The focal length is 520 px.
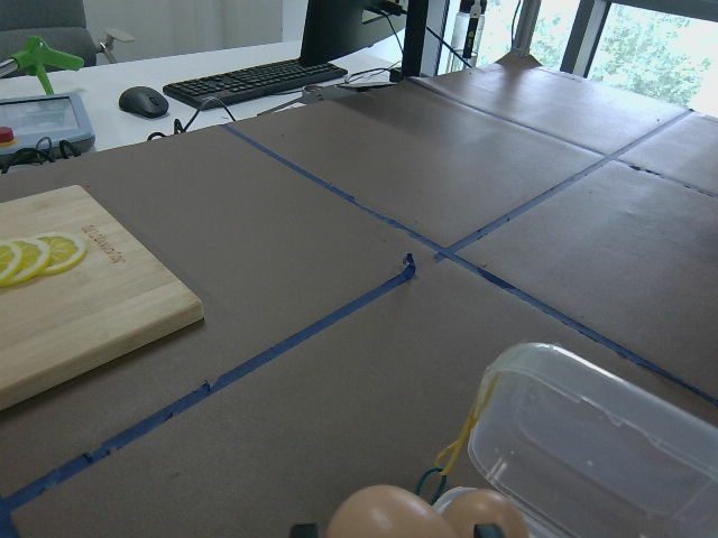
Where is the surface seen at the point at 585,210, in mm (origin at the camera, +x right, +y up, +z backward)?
(267, 73, -618)

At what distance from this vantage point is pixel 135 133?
2.995ft

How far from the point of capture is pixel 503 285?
1.569ft

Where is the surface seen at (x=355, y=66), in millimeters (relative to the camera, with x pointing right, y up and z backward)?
(-12, 547, -1388)

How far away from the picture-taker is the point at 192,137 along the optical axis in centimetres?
68.9

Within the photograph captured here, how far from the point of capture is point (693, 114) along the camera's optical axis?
3.210 feet

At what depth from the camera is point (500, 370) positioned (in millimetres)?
210

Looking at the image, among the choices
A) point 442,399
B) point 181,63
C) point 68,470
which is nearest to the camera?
point 68,470

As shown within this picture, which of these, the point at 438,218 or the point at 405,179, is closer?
the point at 438,218

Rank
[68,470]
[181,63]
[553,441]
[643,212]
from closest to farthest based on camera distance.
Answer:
[553,441]
[68,470]
[643,212]
[181,63]

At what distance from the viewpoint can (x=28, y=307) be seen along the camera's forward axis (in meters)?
0.373

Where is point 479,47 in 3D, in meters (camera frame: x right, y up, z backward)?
(0.294, 0.551, -1.279)

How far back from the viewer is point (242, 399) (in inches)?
13.63

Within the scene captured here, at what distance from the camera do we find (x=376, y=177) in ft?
2.097

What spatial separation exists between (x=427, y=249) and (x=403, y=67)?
0.698 metres

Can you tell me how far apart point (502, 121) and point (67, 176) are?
0.636m

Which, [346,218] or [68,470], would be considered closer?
[68,470]

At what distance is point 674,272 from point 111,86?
1091mm

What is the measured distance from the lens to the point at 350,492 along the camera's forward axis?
0.984 feet

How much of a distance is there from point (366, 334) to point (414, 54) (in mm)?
824

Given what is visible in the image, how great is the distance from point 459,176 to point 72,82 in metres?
0.901

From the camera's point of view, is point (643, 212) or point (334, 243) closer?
point (334, 243)

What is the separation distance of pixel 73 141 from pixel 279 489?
2.452 feet
